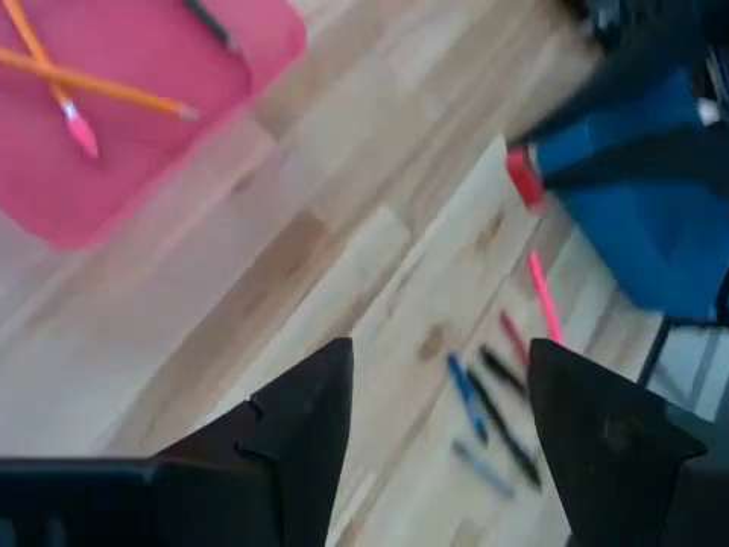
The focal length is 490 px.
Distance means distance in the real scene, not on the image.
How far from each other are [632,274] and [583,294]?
57 millimetres

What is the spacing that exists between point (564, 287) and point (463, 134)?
186mm

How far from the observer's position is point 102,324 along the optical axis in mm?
300

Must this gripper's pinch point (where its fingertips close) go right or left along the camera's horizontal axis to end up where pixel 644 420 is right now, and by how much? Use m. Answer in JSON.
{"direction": "right", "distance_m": 0.021}

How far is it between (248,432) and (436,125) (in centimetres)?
39.6

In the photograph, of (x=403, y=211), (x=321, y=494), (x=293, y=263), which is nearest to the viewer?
(x=321, y=494)

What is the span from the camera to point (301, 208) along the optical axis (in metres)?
0.36

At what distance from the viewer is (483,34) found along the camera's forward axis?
1.500 feet

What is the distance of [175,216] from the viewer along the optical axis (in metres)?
0.32

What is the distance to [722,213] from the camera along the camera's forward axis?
21.95 inches

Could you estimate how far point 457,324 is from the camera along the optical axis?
1.378 ft

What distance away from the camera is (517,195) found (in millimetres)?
463

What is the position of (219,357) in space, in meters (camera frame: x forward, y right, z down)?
(0.329, -0.094, 0.055)

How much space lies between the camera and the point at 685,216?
59.1cm

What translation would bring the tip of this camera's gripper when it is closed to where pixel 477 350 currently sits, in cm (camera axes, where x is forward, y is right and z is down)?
(32.0, 8.1, 4.8)

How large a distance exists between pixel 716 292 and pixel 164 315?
0.53 metres

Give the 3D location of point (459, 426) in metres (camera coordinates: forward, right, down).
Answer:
(0.414, 0.081, 0.130)

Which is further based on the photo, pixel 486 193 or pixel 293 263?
pixel 486 193

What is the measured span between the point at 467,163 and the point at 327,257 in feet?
0.53

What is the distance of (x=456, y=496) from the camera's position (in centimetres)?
40.7

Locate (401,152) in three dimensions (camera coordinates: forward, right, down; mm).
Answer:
(405, 31, -99)

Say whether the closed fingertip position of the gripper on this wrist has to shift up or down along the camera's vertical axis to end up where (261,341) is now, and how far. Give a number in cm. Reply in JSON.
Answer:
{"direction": "down", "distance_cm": 2.6}

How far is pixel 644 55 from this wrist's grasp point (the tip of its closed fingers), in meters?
0.15

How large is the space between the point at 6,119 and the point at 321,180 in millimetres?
186

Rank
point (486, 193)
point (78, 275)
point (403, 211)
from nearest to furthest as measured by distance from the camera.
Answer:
1. point (78, 275)
2. point (403, 211)
3. point (486, 193)

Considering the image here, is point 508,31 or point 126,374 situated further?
point 508,31

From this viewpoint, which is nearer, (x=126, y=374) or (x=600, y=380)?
(x=600, y=380)
